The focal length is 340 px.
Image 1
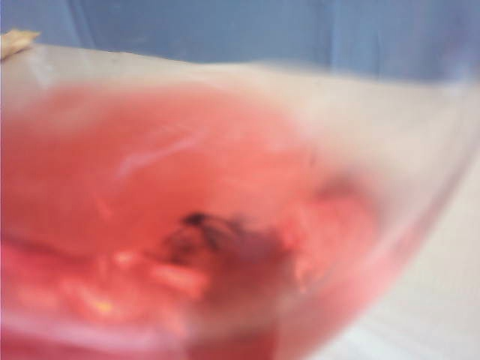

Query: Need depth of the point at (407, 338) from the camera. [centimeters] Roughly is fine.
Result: 22 cm
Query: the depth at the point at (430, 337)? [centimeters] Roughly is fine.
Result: 22 cm
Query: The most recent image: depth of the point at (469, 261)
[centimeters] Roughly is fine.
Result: 26 cm
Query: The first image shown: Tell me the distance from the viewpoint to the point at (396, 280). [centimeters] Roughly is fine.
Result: 25 cm
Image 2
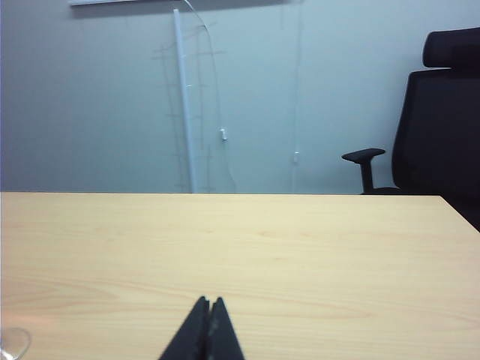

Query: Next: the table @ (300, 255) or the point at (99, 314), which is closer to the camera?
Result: the point at (99, 314)
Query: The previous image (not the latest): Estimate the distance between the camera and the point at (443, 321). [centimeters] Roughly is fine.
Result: 23 cm
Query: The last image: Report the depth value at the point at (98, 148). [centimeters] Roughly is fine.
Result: 196 cm
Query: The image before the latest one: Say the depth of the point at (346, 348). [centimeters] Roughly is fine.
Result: 22 cm
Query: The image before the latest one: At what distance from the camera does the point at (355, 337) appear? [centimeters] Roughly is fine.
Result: 22 cm
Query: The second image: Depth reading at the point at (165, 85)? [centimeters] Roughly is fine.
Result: 180 cm
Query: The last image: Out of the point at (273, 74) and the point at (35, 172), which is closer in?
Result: the point at (273, 74)
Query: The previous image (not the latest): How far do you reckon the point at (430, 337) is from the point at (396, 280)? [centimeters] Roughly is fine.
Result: 4 cm
